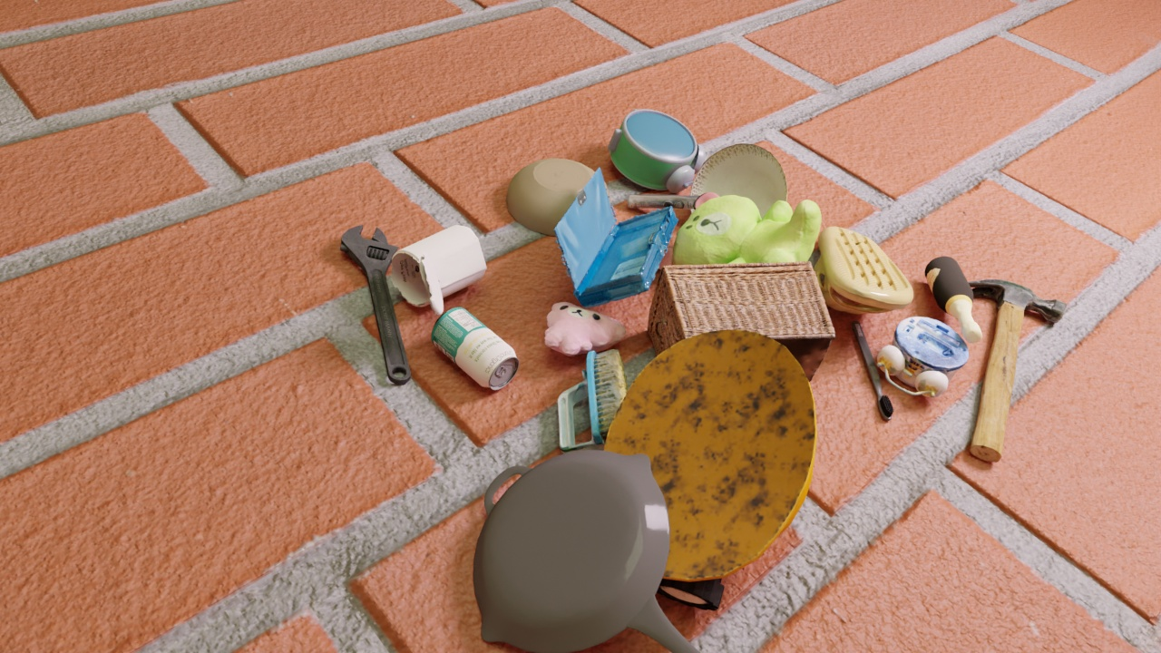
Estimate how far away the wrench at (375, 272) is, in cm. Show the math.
Edges: (354, 226), (409, 379)
Real size across the view ≈ 19.7 cm
Apparent size = √((409 - 354)² + (379 - 226)²) = 163 px
Focal length ≈ 830 px
Depth = focal length · real size / apparent size = 830 · 19.7 / 163 = 100.3 cm
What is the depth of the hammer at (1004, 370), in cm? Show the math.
Edges: (1039, 297), (971, 454)
Real size across the view ≈ 21.5 cm
Apparent size = √((1039 - 971)² + (454 - 297)²) = 171 px
Depth = focal length · real size / apparent size = 830 · 21.5 / 171 = 104.4 cm
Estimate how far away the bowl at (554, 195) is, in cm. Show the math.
Edges: (570, 159), (525, 227)
Real size across the view ≈ 11.6 cm
Apparent size = √((570 - 525)² + (227 - 159)²) = 82 px
Depth = focal length · real size / apparent size = 830 · 11.6 / 82 = 117.4 cm
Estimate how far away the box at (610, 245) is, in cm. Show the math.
Edges: (597, 170), (591, 306)
Real size across the view ≈ 17.0 cm
Apparent size = √((597 - 591)² + (306 - 170)²) = 136 px
Depth = focal length · real size / apparent size = 830 · 17.0 / 136 = 103.8 cm
